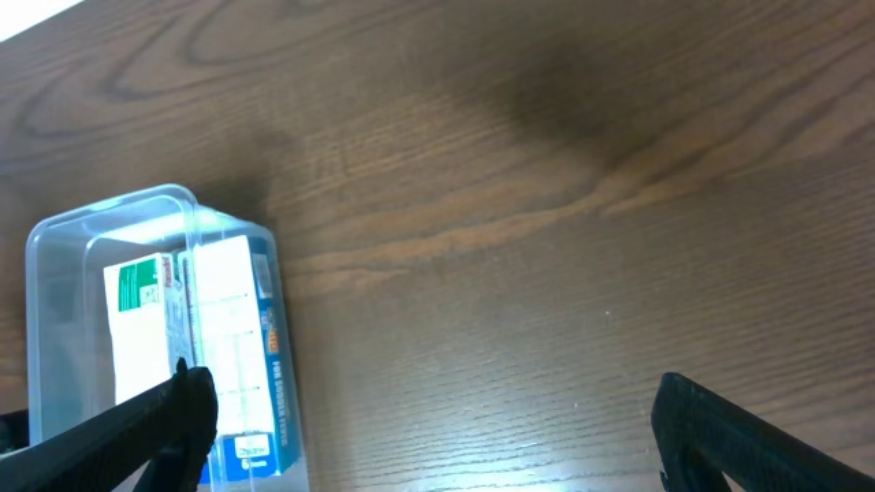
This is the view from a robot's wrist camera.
**Exercise: find the lateral displacement from the fingertips to the container located at [151, 220]. Answer in metres.**
left: 0.192

**Robot, how far forward along the approach axis is the container located at [151, 220] from your fingertips? Answer in metres.**
0.204

